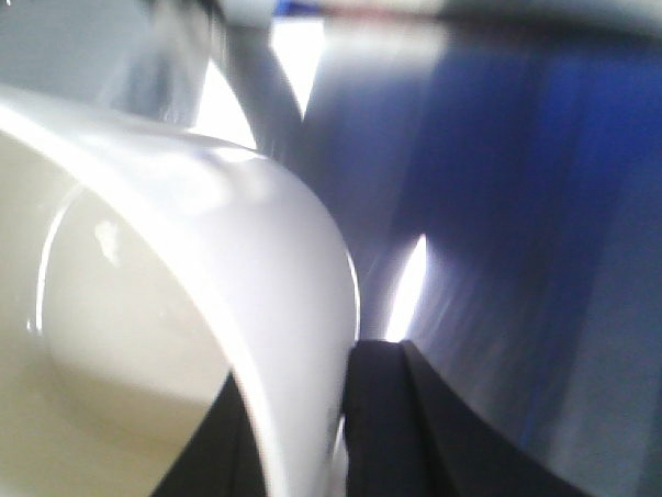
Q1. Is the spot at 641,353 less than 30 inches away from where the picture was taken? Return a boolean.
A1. True

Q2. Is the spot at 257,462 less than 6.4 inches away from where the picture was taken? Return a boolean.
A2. True

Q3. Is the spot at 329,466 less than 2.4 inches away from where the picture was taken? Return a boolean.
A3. False

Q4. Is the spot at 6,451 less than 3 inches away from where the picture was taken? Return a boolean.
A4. False

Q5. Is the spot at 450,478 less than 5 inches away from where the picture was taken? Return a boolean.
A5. True

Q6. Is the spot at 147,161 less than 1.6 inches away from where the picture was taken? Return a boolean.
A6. False

